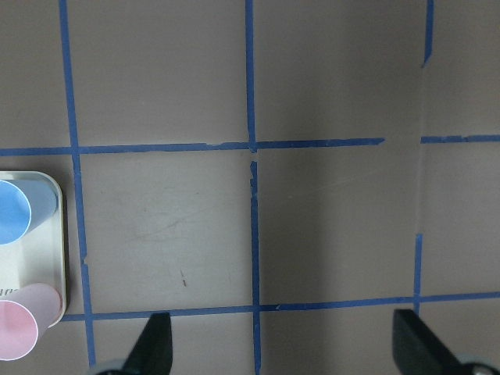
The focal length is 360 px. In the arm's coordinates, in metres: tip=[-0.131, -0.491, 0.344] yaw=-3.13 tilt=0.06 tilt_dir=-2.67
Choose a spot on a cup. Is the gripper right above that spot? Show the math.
Cup: at (30, 308)
Going straight down, the gripper lands at: (249, 208)
Offset right in the image: about -0.269 m
Offset up in the image: about -0.103 m
Image right, in the arm's axes = (cos(yaw), sin(yaw)) = (cos(-3.13), sin(-3.13)) = (-1.000, -0.012)
Image up, in the arm's axes = (-sin(yaw), cos(yaw)) = (0.012, -1.000)
Move = offset right * image right + offset up * image up = -0.269 * (-1.000, -0.012) + (-0.103) * (0.012, -1.000) = (0.268, 0.106) m
New position = tip + move = (-0.131, -0.491) + (0.268, 0.106) = (0.137, -0.385) m
Distance to move = sqrt(0.268^2 + 0.106^2) = 0.288 m
Lined up (within 0.02 m)? 0.288 >= 0.02, so no
